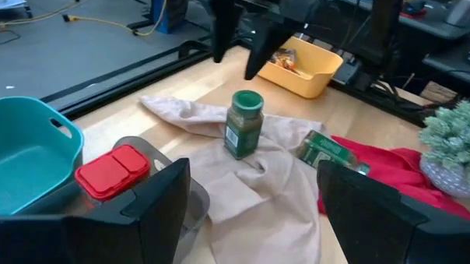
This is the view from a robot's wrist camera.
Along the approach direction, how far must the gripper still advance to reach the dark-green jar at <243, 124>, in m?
~0.240m.
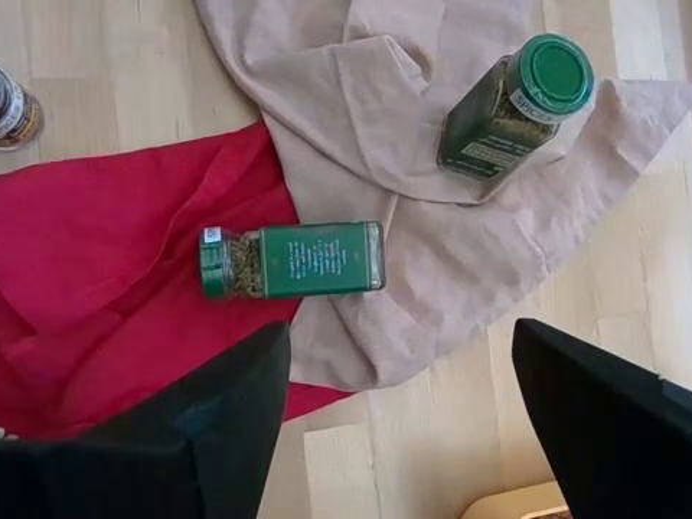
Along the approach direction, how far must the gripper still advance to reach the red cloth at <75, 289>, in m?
~0.143m.
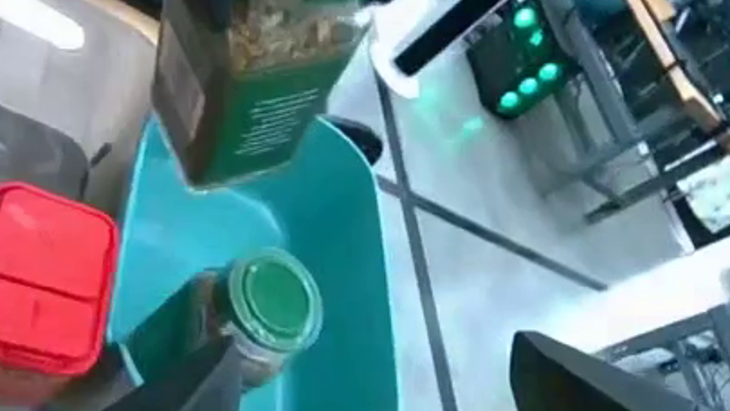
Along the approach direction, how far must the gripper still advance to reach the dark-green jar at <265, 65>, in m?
~0.049m.
